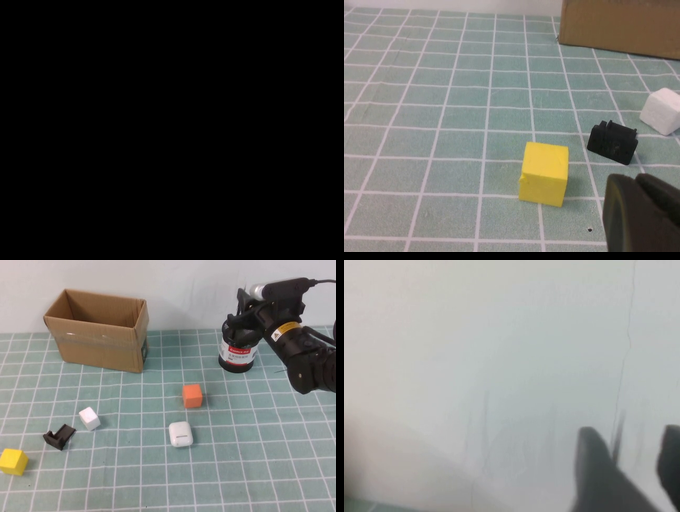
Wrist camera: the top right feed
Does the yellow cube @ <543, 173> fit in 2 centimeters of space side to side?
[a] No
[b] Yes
a
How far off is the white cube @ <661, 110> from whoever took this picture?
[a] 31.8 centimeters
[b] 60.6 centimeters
a
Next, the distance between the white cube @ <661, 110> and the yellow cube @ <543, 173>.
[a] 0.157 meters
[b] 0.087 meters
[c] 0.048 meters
a
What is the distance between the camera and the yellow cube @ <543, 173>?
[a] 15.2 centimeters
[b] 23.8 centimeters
b
